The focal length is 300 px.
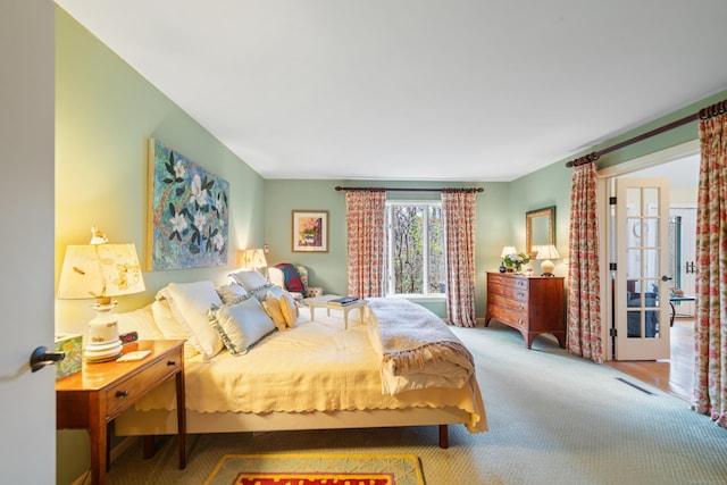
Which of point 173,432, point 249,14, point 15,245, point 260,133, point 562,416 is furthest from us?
point 260,133

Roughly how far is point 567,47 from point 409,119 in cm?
128

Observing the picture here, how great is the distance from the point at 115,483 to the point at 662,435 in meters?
3.52

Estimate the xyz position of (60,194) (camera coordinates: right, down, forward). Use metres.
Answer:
(-1.52, -0.24, 1.53)

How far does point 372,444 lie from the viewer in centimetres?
204

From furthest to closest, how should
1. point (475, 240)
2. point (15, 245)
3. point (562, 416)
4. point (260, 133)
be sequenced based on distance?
point (475, 240) → point (260, 133) → point (562, 416) → point (15, 245)

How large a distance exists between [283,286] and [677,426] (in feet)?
13.8

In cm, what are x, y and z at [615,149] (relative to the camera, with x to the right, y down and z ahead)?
(267, -99, 322)

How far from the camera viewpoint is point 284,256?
509 cm

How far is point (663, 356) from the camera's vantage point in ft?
11.4

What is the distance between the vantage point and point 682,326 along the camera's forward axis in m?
5.04

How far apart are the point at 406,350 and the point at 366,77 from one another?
1868 mm

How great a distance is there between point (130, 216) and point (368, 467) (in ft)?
7.22

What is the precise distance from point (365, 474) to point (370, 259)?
341 cm

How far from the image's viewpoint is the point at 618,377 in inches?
120

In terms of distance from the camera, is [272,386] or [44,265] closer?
[44,265]

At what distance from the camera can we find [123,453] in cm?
194

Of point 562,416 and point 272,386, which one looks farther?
point 562,416

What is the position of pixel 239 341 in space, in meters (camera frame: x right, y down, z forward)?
(-0.85, 0.67, 2.06)

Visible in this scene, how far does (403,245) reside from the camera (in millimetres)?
5410

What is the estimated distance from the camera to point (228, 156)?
3.56 m

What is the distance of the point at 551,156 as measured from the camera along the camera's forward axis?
13.0 feet

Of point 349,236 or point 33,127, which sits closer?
point 33,127
